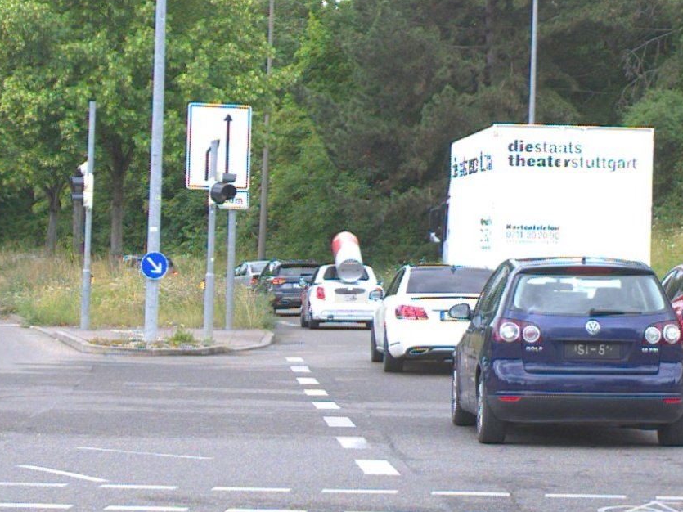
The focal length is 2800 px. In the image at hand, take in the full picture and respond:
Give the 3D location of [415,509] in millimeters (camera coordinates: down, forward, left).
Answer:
(1497, 16637, -439)

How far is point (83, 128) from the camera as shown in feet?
201

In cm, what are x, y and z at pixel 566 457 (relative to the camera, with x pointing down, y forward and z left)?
(154, 2157, -173)

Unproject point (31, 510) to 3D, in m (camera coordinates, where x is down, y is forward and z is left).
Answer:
(1.45, 16.05, 1.78)

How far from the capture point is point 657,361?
21942 mm

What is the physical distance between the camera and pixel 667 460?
2181 cm

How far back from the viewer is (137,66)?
60.8 metres

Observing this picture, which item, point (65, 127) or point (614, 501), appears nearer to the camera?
point (614, 501)

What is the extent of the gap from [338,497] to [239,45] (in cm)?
4528

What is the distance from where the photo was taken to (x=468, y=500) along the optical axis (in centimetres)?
1729

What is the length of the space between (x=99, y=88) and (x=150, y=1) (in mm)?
3175

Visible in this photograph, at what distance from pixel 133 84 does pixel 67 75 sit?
1.63m

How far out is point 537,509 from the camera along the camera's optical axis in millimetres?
16667

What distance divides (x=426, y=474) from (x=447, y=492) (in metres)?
1.47

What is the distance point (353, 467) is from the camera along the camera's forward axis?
20200 mm

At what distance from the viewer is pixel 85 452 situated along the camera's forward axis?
21334mm

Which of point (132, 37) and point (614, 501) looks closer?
point (614, 501)

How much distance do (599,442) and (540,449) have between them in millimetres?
1149

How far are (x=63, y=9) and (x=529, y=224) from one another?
19617mm

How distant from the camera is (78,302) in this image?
5455 cm
